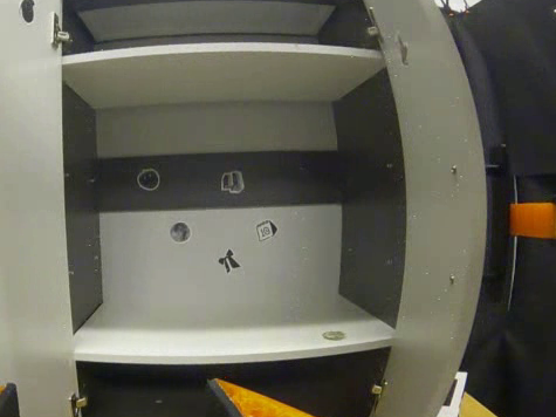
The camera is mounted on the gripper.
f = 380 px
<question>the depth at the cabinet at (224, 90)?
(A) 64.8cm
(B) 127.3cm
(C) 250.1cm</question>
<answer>A</answer>
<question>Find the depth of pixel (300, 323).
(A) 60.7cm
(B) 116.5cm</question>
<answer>A</answer>
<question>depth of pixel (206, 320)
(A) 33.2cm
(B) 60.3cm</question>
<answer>B</answer>
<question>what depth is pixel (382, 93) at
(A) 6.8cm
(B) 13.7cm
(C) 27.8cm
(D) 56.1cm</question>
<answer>D</answer>
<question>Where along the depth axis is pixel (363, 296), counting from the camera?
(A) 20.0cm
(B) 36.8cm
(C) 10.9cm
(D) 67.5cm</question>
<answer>D</answer>
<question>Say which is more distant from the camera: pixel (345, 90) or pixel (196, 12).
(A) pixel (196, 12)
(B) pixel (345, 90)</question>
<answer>B</answer>
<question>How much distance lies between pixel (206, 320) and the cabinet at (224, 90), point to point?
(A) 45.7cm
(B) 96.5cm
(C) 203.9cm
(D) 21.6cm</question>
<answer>A</answer>
